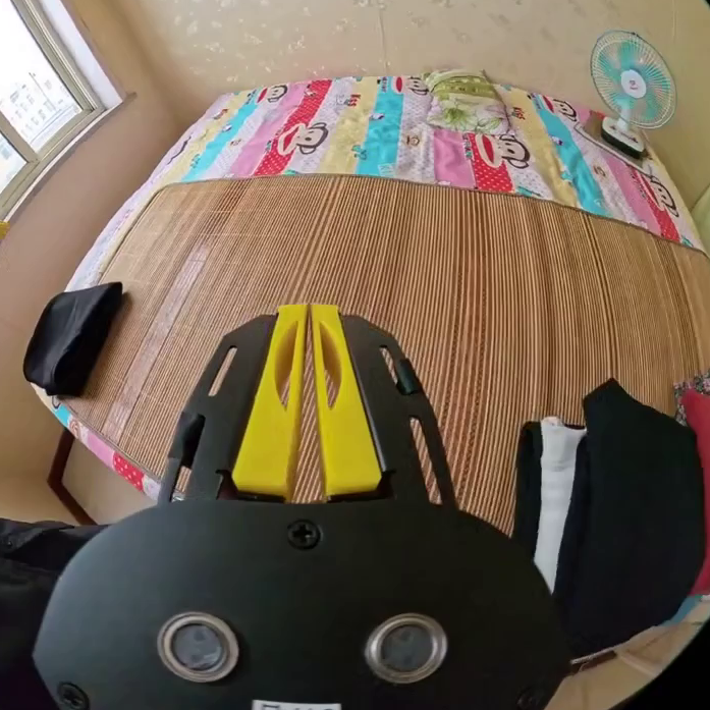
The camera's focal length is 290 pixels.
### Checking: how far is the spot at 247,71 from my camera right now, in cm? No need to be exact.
~85 centimeters.

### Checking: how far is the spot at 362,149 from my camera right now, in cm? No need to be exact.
~67 centimeters.

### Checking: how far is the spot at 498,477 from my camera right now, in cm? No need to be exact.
~39 centimeters.

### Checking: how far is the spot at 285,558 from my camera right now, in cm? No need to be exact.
~5 centimeters.

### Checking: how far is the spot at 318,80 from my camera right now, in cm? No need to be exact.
~87 centimeters.

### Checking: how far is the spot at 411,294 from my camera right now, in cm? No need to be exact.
~50 centimeters.

